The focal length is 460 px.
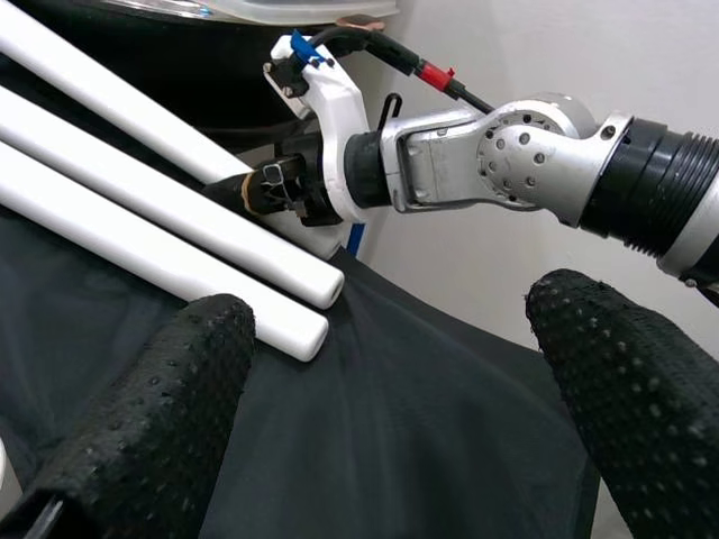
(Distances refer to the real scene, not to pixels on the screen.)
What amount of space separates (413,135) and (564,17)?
436 mm

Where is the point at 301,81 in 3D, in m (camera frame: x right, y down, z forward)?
(-0.033, -0.100, 0.245)

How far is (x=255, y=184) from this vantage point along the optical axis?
271mm

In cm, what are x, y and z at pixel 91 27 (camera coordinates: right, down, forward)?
(-21.5, -19.1, 36.0)

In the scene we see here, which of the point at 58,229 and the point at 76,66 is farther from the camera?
the point at 76,66

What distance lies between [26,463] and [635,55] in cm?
65.1

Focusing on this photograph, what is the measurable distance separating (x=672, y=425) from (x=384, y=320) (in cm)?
21.7

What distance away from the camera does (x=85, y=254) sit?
0.799 ft

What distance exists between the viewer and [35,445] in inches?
6.77

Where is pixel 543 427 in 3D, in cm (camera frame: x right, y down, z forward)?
(9.5, 8.4, 24.2)

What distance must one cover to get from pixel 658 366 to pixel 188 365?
0.07m

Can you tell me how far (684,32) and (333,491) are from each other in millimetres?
594

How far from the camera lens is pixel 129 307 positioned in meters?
0.23

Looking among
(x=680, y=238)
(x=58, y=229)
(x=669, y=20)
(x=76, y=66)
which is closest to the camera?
(x=680, y=238)

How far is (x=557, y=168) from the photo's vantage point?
206 millimetres

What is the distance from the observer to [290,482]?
18.7 cm

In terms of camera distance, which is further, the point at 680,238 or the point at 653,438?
the point at 680,238

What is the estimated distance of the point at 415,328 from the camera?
0.912 feet

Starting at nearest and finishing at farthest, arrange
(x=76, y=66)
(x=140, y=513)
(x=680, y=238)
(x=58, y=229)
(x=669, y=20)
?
(x=140, y=513) → (x=680, y=238) → (x=58, y=229) → (x=76, y=66) → (x=669, y=20)

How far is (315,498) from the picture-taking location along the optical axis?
0.18 metres

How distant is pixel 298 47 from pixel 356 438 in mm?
194

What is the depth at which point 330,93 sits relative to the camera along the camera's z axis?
24.7 cm

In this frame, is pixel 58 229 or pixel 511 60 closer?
pixel 58 229
